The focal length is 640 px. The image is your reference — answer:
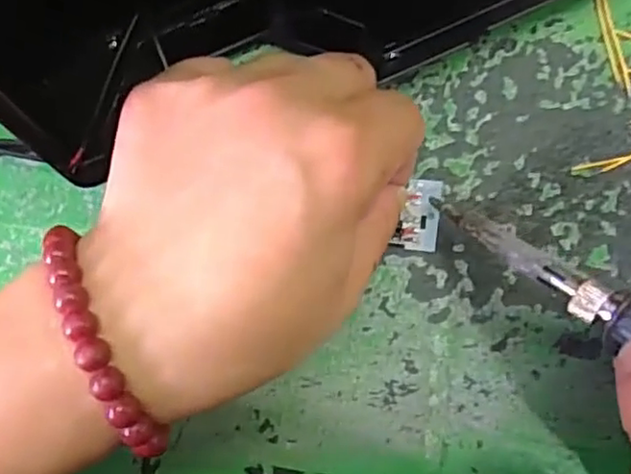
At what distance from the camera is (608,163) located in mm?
232

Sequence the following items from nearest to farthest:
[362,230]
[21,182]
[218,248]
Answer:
[218,248]
[362,230]
[21,182]

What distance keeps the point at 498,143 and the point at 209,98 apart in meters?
0.113

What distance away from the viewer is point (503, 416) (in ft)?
0.767

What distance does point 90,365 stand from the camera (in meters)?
0.146

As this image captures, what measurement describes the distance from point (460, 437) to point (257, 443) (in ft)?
0.241

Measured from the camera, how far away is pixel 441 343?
0.232 m

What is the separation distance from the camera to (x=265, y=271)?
0.497 feet

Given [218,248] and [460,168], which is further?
[460,168]

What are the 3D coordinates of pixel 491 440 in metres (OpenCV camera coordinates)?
(0.064, 0.074, 0.234)

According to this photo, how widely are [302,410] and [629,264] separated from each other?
0.128 m

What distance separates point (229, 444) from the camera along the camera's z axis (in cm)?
23.1

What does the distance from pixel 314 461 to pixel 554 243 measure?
11.7 centimetres

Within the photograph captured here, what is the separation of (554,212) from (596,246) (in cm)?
1.9

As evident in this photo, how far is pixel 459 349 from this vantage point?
23.3 centimetres

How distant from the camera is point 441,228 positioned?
0.759 feet

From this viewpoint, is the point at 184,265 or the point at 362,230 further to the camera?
the point at 362,230

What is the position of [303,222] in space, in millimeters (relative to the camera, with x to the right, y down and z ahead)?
(-3, -3, 152)

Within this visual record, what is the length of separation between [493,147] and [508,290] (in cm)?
5.1

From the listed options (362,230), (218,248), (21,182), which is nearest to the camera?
(218,248)

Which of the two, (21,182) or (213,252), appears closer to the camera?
(213,252)

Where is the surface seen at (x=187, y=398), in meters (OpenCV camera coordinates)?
(-0.031, 0.040, 0.157)

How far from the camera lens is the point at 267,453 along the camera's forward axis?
23.1cm
